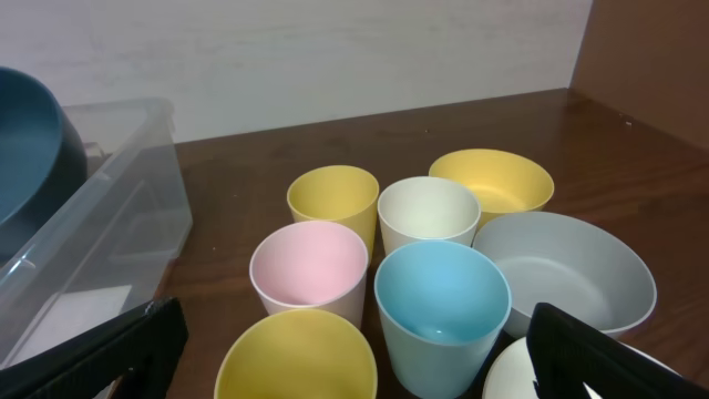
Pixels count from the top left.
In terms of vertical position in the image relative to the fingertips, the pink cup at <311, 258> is further up.
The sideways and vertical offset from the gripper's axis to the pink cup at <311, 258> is 3.1 cm to the left and 8.5 cm down.
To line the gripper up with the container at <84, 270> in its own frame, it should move 17.3 cm to the left and 6.7 cm down.
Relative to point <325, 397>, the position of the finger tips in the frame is higher.
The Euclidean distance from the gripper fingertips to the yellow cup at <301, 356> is 13.3 cm.
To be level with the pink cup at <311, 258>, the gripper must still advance 15.9 cm.
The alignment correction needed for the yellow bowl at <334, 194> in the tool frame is 1.8 cm to the left and 6.4 cm down.
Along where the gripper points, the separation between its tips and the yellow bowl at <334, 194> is 23.3 cm.
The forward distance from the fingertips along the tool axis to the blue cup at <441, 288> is 13.1 cm.
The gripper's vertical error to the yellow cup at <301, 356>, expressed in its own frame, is 10.1 cm down.
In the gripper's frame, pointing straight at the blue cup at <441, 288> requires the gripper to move down.
